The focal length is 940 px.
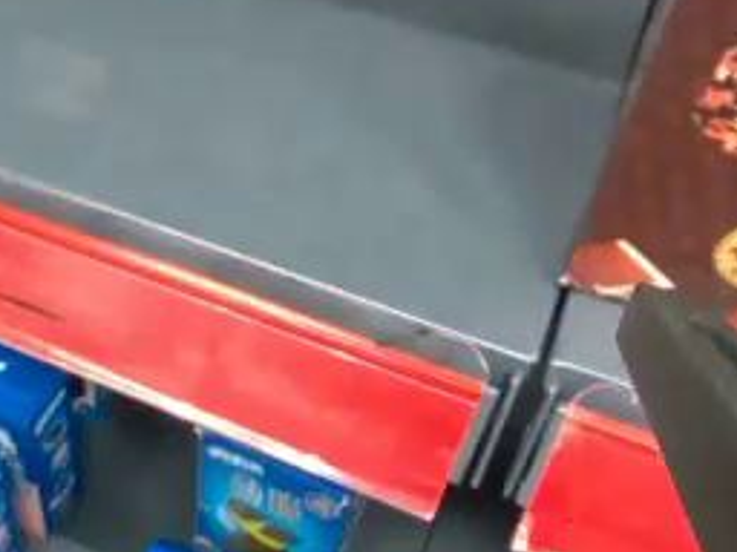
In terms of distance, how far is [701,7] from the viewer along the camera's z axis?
0.205m

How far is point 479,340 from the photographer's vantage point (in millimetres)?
241

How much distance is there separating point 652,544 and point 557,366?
0.047 meters

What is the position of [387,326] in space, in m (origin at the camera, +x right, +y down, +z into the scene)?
(0.004, 0.013, 0.243)

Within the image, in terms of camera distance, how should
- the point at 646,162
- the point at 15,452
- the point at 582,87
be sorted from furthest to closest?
the point at 15,452
the point at 582,87
the point at 646,162

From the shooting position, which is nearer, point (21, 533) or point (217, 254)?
point (217, 254)

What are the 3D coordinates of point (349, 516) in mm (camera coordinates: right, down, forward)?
(-12, 134, 523)

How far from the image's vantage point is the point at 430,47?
0.342 metres

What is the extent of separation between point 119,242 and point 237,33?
0.107 metres

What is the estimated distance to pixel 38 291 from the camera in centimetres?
25.7

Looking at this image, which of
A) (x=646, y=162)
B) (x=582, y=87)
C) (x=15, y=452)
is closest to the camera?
(x=646, y=162)

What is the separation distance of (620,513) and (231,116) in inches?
6.26

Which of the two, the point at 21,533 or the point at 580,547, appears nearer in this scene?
the point at 580,547

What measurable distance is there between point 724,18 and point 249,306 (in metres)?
0.123

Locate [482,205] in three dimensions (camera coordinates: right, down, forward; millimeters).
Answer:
(31, -20, 281)

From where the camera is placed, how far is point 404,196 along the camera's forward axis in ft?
0.914

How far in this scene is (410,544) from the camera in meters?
0.634

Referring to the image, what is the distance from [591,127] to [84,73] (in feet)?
0.535

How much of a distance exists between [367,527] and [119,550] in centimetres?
16.7

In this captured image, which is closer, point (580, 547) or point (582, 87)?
point (580, 547)

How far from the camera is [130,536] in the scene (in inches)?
23.67

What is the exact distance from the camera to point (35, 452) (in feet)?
1.742

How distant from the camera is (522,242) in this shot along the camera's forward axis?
0.891 ft
